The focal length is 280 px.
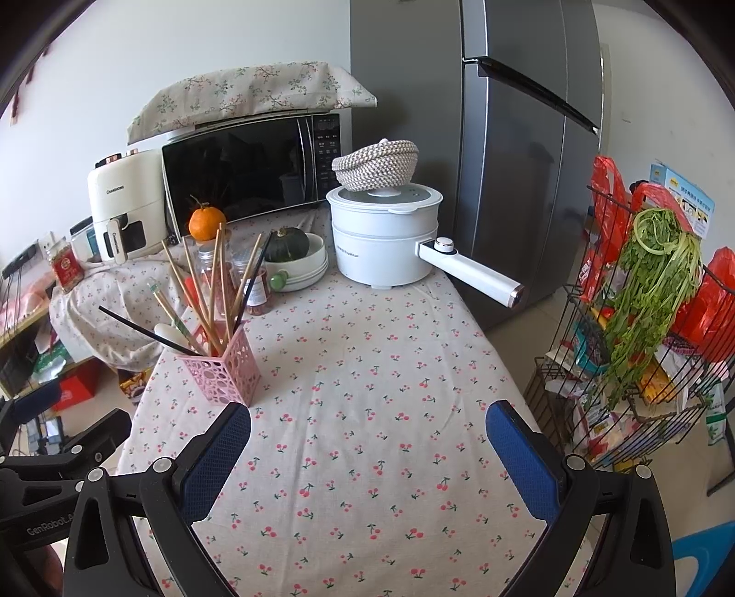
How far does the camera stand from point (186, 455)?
68 mm

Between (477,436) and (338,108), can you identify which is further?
(338,108)

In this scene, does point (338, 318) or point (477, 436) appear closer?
point (477, 436)

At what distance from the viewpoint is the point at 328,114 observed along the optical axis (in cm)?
56.1

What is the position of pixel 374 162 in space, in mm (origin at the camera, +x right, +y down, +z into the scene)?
(9, -291, 455)

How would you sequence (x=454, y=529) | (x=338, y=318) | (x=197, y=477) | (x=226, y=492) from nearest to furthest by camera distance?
(x=197, y=477) < (x=454, y=529) < (x=226, y=492) < (x=338, y=318)

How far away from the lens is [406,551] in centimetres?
21.0

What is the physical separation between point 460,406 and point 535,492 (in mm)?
306

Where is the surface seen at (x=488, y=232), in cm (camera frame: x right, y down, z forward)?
(28.7, -21.9, 61.9)

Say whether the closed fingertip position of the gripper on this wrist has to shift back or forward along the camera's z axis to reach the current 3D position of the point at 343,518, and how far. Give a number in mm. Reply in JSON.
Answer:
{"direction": "forward", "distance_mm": 114}

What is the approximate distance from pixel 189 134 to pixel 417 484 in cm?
76.6

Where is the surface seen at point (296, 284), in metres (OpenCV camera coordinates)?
(-0.147, -0.077, 0.551)

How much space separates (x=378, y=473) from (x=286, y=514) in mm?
114

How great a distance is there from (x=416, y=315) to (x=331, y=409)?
242mm

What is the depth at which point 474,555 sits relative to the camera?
0.196 m

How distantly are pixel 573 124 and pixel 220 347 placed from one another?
3.671ft

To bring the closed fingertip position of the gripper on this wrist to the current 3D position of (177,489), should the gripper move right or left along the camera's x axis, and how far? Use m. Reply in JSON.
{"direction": "left", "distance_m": 0.055}

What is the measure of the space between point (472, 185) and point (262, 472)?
2.147ft

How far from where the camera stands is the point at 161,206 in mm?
559

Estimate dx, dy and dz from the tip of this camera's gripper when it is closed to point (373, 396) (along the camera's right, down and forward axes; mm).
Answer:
(4, 63, 248)

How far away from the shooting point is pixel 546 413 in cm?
46.7

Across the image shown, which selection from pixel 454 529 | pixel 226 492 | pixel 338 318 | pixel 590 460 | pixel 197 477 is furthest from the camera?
pixel 338 318

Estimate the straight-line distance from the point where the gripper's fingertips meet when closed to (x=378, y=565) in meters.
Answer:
0.210

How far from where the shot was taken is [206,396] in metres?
0.346

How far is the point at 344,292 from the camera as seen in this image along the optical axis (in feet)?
1.880

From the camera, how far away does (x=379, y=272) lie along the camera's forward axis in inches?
21.51

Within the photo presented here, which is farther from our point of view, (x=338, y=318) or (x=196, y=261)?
(x=196, y=261)
